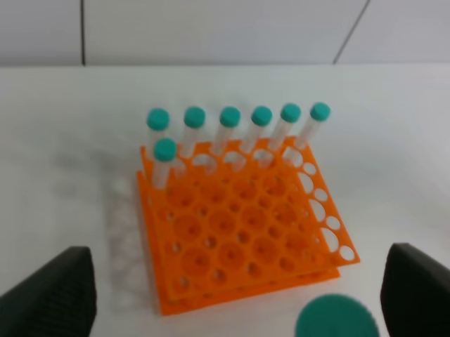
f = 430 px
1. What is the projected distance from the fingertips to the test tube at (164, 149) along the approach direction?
26.4 centimetres
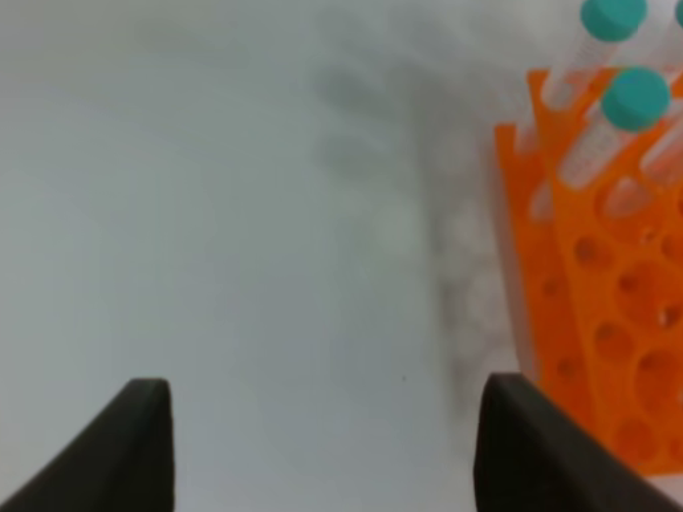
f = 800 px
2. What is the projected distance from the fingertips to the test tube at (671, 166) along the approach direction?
21.9 centimetres
